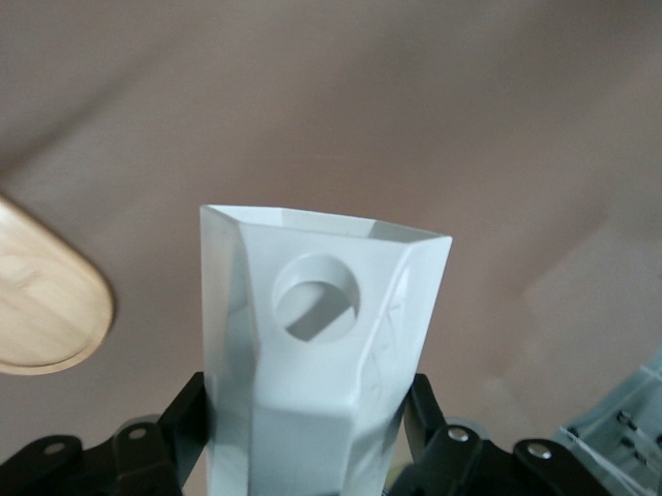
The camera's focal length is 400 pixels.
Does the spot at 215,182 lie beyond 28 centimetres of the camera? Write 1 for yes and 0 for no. 1
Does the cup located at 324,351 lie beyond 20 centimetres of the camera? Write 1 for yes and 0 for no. 0
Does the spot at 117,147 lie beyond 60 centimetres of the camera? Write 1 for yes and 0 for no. 0
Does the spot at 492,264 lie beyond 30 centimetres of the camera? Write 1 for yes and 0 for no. 1
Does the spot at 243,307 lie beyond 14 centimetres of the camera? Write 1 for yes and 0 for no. 0
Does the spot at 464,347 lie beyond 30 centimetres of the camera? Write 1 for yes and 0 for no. 1
